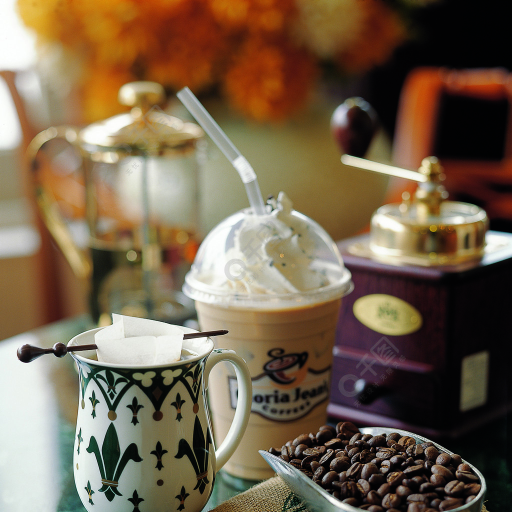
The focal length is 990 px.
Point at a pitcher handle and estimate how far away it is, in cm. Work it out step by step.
Pixel: (50, 204)
Endpoints: (43, 131), (75, 274)
Size in the image = √((75 − 43)² + (274 − 131)²) = 147 px
Actual size ≈ 12.2 cm
Distance from the camera = focal length × actual size / size in the image = 990 × 12.2 / 147 = 82.2 cm
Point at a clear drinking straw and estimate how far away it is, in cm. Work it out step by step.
Pixel: (225, 148)
Endpoints: (183, 88), (265, 212)
Size in the image = √((265 − 183)² + (212 − 88)²) = 149 px
Actual size ≈ 8.7 cm
Distance from the camera = focal length × actual size / size in the image = 990 × 8.7 / 149 = 57.8 cm
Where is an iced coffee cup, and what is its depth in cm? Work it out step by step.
Pixel: (269, 323)
Endpoints: (267, 477), (281, 192)
Size in the image = √((281 − 267)² + (477 − 192)²) = 285 px
Actual size ≈ 16.4 cm
Distance from the camera = focal length × actual size / size in the image = 990 × 16.4 / 285 = 57.0 cm
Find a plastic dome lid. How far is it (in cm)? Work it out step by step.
Pixel: (268, 261)
Endpoints: (192, 264), (341, 258)
Size in the image = √((341 − 192)² + (264 − 258)²) = 149 px
Actual size ≈ 8.6 cm
Distance from the camera = focal length × actual size / size in the image = 990 × 8.6 / 149 = 57.1 cm
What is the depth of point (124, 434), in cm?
49.0
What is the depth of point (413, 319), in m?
0.616
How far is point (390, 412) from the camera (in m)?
0.638
